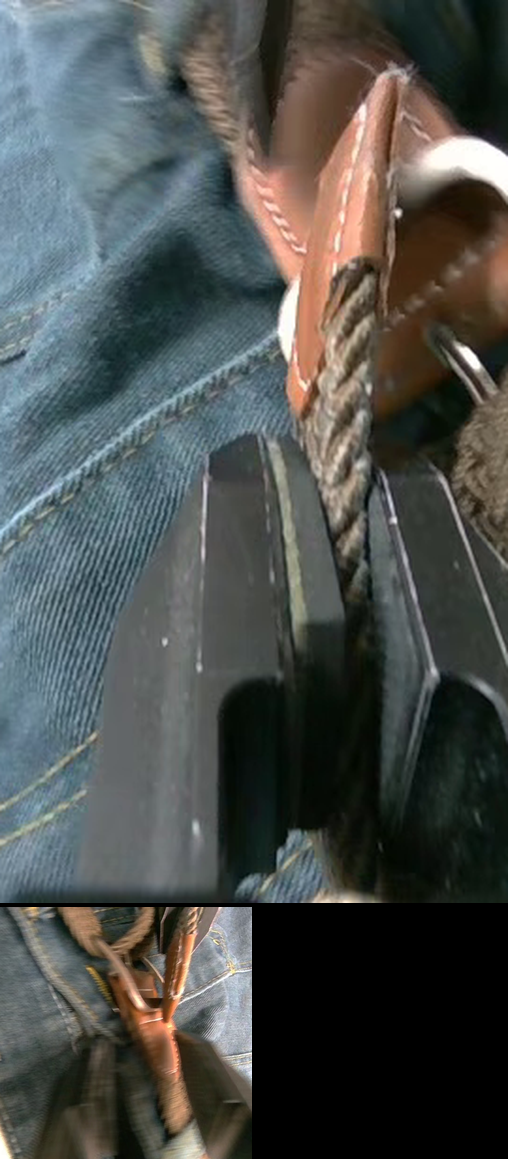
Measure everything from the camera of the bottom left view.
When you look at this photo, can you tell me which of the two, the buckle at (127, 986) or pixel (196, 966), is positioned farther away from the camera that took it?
I think pixel (196, 966).

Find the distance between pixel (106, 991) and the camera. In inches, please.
Pixel (106, 991) sits about 3.9 in away.

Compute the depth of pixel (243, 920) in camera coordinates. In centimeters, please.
Roughly 19.9 cm.

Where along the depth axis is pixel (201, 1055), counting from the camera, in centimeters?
Looks like 7.4 cm.

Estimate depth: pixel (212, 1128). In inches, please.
It's about 2.6 in away.

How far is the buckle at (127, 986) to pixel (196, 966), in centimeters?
I get 8.0 cm.

